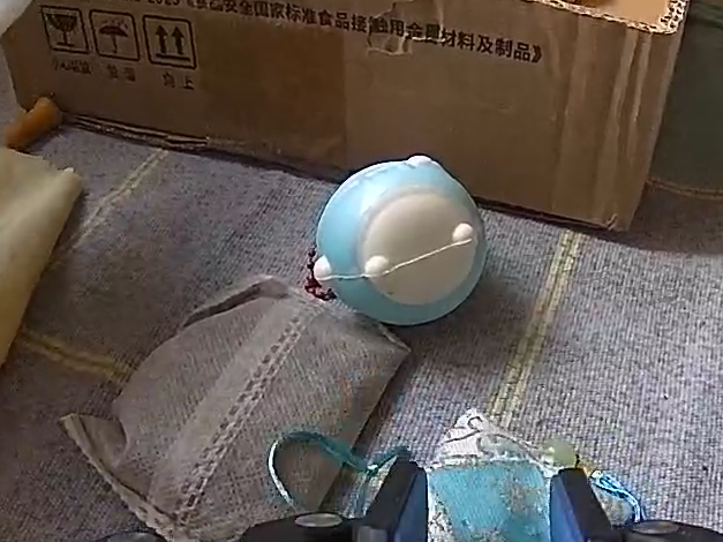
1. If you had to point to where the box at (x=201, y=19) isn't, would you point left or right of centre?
Right.
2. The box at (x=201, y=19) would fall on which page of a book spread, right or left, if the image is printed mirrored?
Right.
